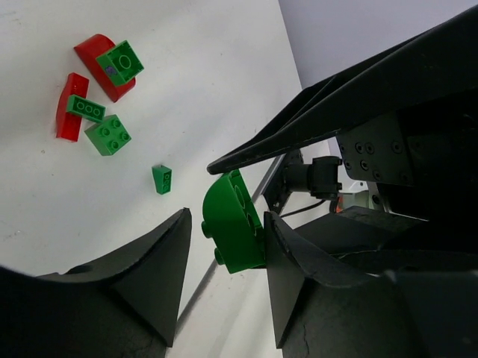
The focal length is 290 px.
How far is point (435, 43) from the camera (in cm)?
8.5
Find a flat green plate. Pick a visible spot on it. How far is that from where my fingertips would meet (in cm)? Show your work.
Where the fingertips would meet: pixel (226, 215), depth ≈ 14.9 cm
Flat green plate: pixel (75, 110), depth ≈ 26.9 cm
Ahead = object depth - fingertip depth = 26.9 - 14.9 = 12.0 cm
Right of the fingertips ≈ -14.4 cm
Down from the fingertips ≈ -8.3 cm
Straight-line distance = sqrt(ahead^2 + right^2 + down^2) = sqrt(12.0^2 + (-14.4)^2 + (-8.3)^2) = 20.5 cm
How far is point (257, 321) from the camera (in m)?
0.608
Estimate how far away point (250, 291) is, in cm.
57.9
